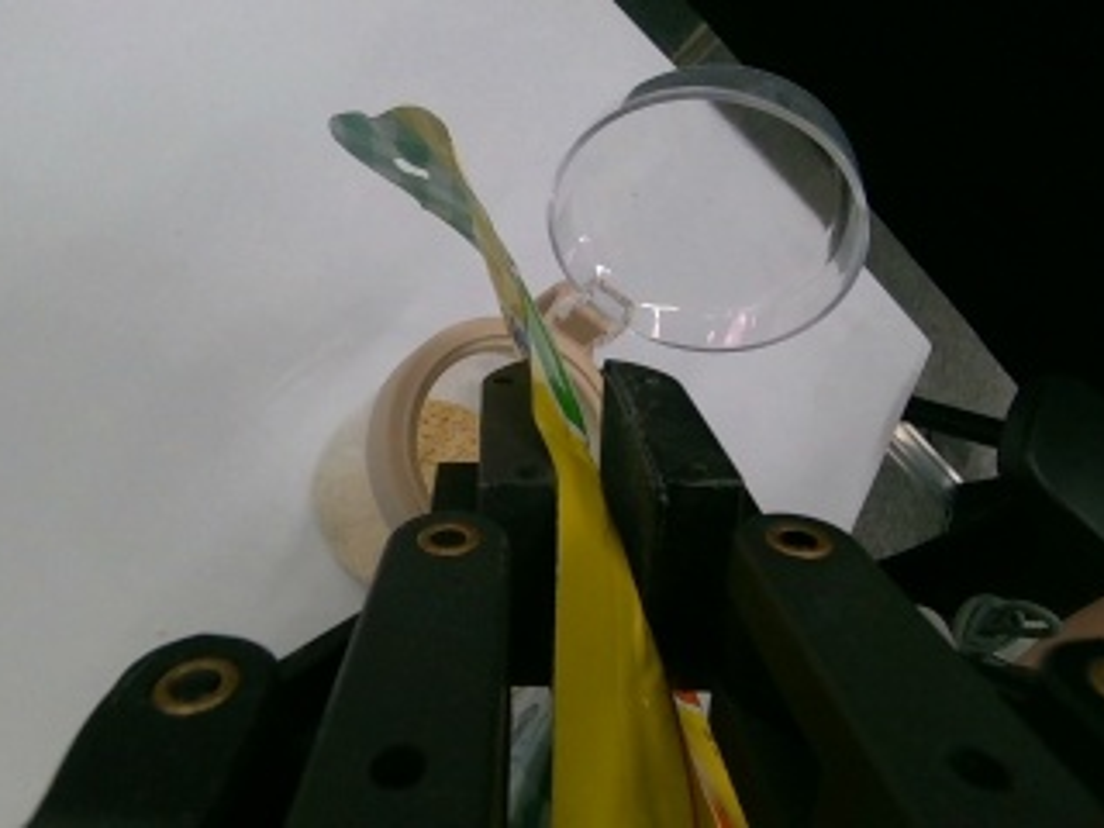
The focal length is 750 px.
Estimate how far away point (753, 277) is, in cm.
20.3
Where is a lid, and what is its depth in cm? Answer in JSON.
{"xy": [708, 208], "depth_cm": 19.8}
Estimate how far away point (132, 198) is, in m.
0.277
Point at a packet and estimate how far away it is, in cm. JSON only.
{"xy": [598, 605], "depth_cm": 8.2}
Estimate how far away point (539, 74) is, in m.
0.378
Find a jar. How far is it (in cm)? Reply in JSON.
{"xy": [415, 443], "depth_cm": 20.3}
